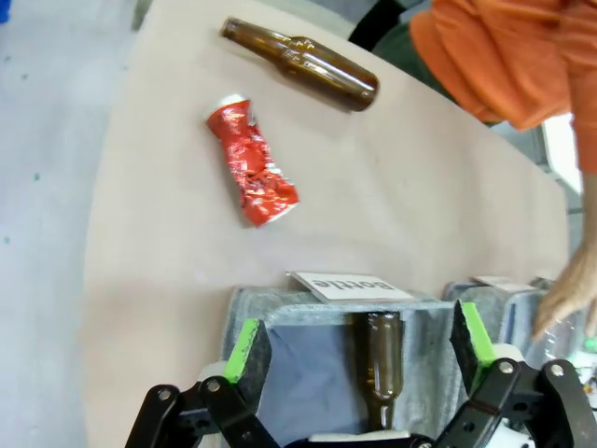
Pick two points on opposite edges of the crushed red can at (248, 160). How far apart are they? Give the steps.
Physical size ≈ 11.9 cm
Edges: (220, 102), (277, 217)
Apparent size = √((277 − 220)² + (217 − 102)²) = 128 px
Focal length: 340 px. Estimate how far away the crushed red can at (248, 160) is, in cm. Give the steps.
Depth = focal length × physical size ÷ apparent size = 340 × 11.9 ÷ 128 = 31.6 cm
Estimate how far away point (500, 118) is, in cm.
58.3
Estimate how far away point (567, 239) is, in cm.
84.7
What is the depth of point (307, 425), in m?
0.351
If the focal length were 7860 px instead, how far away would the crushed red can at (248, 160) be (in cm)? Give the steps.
Depth = focal length × physical size ÷ apparent size = 7860 × 11.9 ÷ 128 = 730.7 cm
